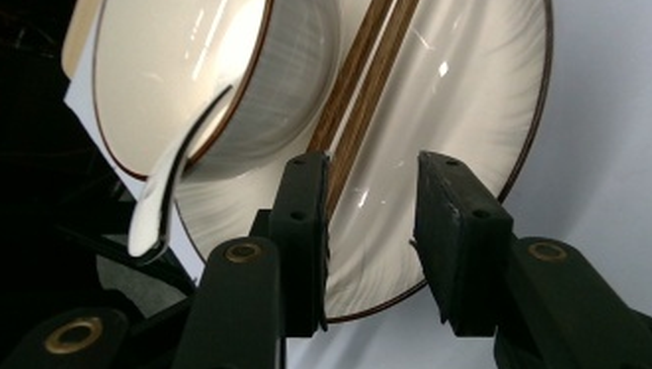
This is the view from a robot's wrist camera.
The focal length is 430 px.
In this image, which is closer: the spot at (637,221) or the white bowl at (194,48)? the spot at (637,221)
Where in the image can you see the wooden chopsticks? (374,60)
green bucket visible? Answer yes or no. no
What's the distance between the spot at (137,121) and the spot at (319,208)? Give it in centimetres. 12.5 centimeters
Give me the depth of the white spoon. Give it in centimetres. 12.4 centimeters
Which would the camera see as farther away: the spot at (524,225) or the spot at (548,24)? the spot at (524,225)
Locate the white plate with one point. (461,137)
